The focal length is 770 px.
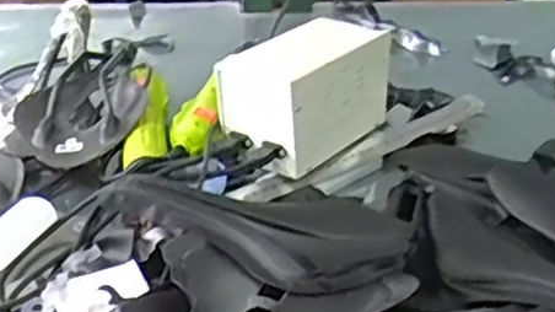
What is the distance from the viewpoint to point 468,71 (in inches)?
36.29

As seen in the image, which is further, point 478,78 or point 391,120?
point 478,78

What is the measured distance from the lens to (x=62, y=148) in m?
0.716

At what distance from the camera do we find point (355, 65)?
0.721m

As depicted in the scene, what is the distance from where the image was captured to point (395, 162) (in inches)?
28.25

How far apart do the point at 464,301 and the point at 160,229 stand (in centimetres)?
23.9

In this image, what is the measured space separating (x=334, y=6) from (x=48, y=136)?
0.476m

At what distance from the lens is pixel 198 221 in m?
0.577

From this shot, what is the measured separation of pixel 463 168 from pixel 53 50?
0.454 m

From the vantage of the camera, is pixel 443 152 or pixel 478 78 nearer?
pixel 443 152

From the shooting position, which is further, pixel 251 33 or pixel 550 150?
pixel 251 33

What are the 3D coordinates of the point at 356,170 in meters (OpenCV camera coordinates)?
(0.074, 0.013, 0.729)

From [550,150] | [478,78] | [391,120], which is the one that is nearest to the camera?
[550,150]

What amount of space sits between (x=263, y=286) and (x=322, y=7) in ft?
2.061

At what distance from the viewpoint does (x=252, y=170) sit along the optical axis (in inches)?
28.04

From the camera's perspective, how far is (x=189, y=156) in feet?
2.290

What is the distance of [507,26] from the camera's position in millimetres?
1058

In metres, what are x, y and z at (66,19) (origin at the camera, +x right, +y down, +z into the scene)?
(-0.235, -0.153, 0.858)

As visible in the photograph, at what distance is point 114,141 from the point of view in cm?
71.4

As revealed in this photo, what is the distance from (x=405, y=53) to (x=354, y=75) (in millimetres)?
252

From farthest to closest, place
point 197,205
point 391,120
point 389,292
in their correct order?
point 391,120
point 197,205
point 389,292

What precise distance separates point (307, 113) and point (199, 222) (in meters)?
0.156

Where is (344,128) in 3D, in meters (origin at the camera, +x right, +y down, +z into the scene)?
(0.064, -0.027, 0.748)
